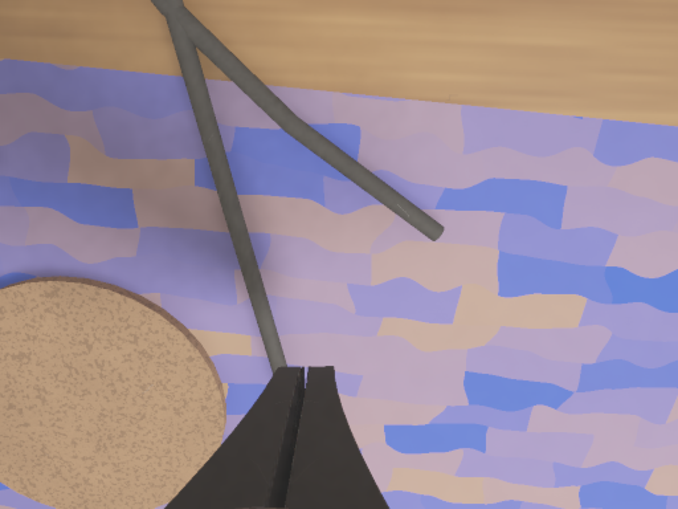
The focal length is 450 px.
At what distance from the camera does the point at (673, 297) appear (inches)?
approx. 5.8 inches
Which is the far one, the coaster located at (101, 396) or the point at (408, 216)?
the coaster located at (101, 396)
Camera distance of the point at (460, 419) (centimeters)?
approx. 16.5 centimeters
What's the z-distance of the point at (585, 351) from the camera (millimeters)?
approx. 155 millimeters
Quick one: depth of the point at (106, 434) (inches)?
approx. 6.4 inches
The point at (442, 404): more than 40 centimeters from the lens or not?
no
